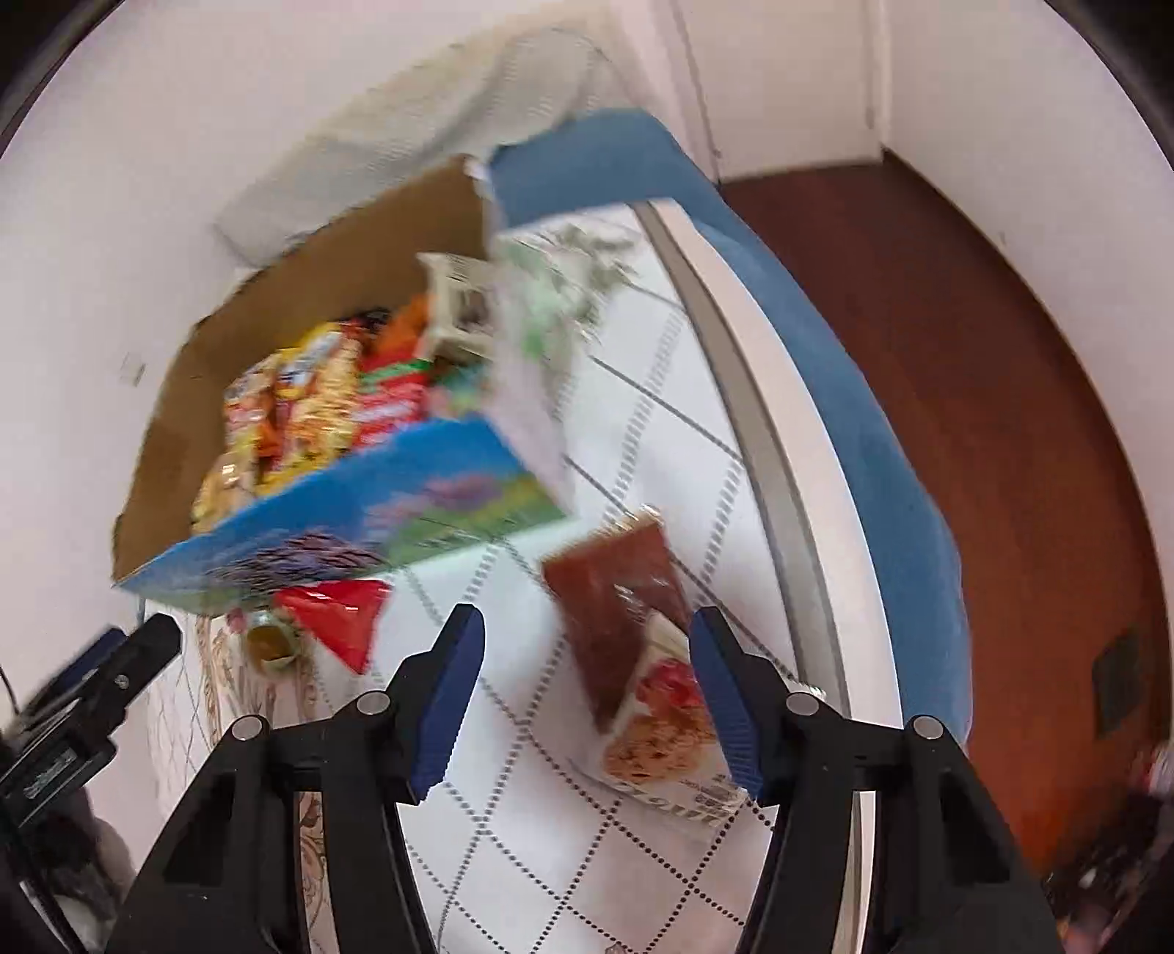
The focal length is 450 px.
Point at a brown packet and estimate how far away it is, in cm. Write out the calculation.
Pixel: (617, 610)
Edge pixels: (567, 642), (686, 599)
Size in the image = √((686 - 567)² + (642 - 599)²) = 127 px
Physical size ≈ 6.0 cm
Depth = focal length × physical size / size in the image = 450 × 6.0 / 127 = 21.3 cm
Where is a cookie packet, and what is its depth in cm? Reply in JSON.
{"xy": [661, 742], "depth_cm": 15.8}
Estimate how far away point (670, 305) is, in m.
0.260
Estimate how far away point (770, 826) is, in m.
0.155
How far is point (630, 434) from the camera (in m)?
0.237
